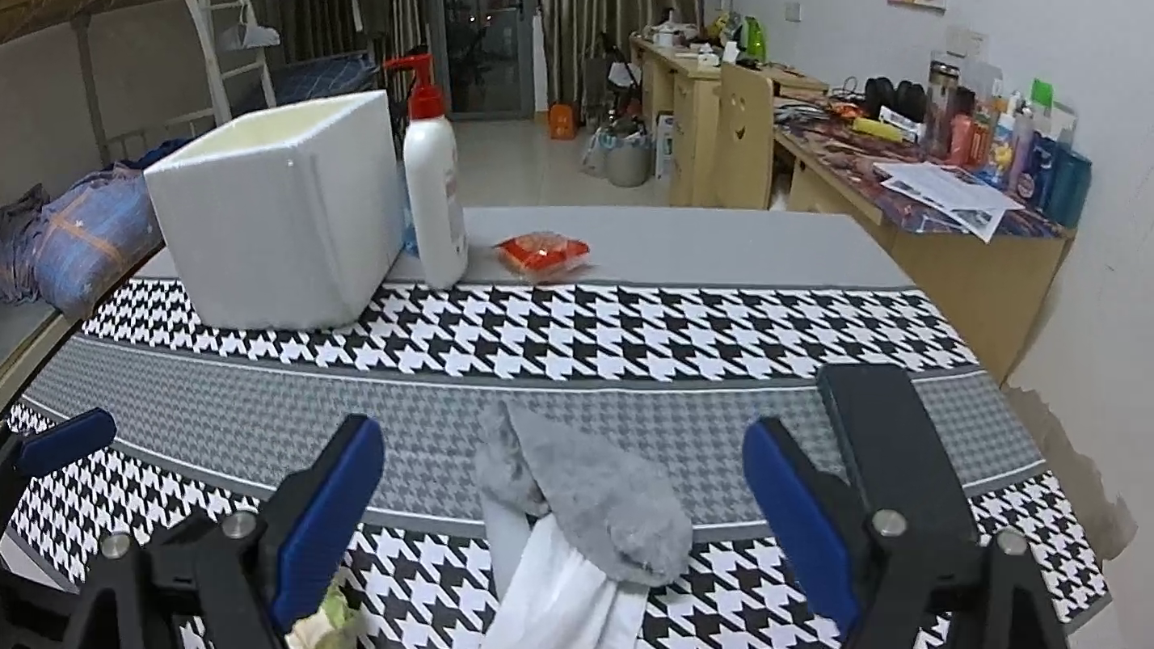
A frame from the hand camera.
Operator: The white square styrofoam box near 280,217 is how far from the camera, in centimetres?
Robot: ~31.5 cm
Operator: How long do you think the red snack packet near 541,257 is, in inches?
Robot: ~3.1 in
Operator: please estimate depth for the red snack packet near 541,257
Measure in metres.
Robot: ~0.428 m
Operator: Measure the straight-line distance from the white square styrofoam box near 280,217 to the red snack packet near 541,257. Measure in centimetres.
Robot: ~21.8 cm
